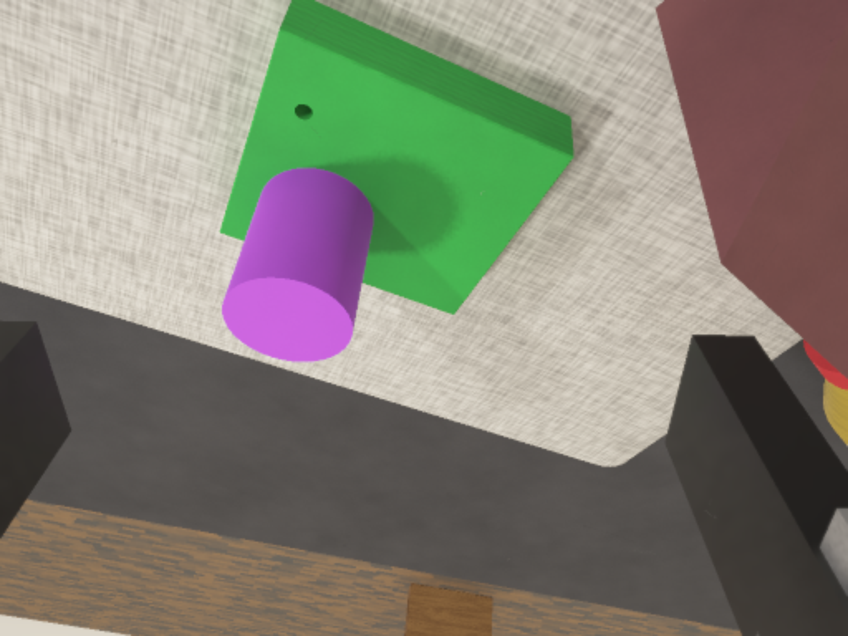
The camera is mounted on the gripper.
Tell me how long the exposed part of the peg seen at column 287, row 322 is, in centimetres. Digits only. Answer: 4.4
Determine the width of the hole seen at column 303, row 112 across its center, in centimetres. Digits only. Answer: 0.5
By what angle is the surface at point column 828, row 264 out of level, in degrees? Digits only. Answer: 49
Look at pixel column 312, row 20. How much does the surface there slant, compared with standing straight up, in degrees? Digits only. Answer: 0
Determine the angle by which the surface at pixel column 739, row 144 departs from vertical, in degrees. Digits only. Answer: 0
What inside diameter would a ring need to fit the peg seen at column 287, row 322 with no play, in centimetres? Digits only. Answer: 3.5
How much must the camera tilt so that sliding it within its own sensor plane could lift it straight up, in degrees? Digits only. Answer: 40
